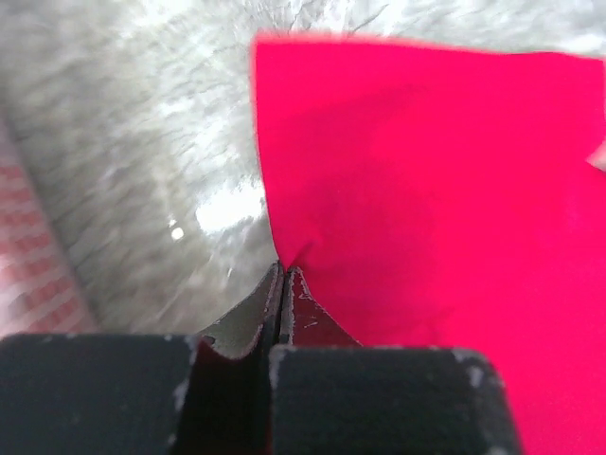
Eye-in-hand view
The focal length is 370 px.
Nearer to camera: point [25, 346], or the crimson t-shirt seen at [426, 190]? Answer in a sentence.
That would be point [25, 346].
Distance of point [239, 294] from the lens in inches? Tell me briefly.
About 8 inches from the camera.
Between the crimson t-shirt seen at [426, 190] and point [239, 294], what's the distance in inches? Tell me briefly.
About 4 inches.
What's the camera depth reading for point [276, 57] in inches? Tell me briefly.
About 7 inches.
